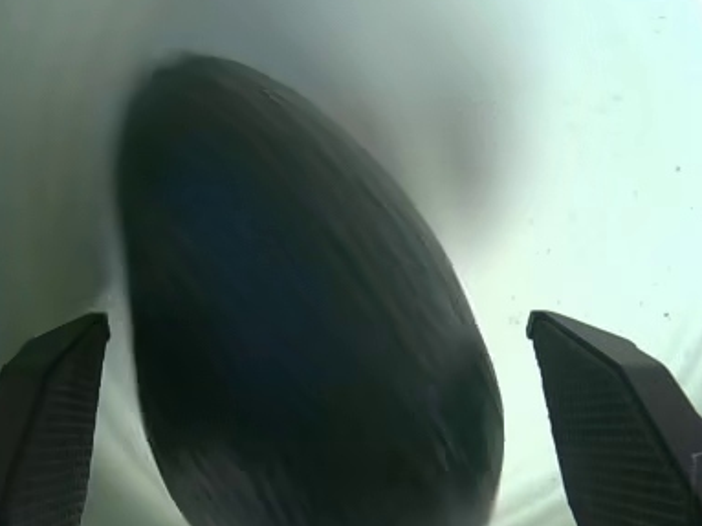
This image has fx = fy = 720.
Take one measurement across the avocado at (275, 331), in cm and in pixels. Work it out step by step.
Real span ≈ 4.8 cm
Edge pixels: (132, 348), (469, 310)
Span in the image = √((469 − 132)² + (348 − 310)²) = 339 px
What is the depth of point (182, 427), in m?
0.10
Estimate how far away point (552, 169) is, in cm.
14.3
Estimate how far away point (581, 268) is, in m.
0.15
